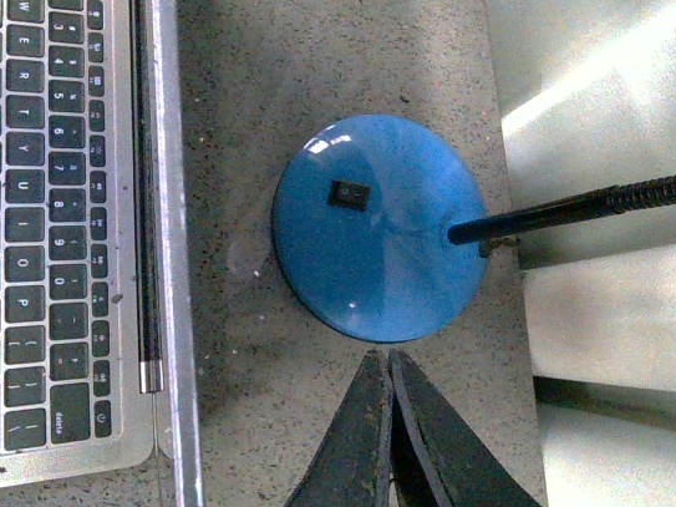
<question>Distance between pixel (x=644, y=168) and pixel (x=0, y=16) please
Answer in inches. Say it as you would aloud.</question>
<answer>fourteen inches</answer>
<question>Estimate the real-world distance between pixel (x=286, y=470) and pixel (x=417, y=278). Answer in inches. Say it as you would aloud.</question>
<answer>five inches</answer>
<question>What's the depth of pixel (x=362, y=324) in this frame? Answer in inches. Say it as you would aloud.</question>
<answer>eleven inches</answer>
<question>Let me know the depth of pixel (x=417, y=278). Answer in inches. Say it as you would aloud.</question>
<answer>twelve inches</answer>
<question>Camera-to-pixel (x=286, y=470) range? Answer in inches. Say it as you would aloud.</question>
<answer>eleven inches</answer>
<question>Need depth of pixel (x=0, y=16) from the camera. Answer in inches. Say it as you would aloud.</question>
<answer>ten inches</answer>
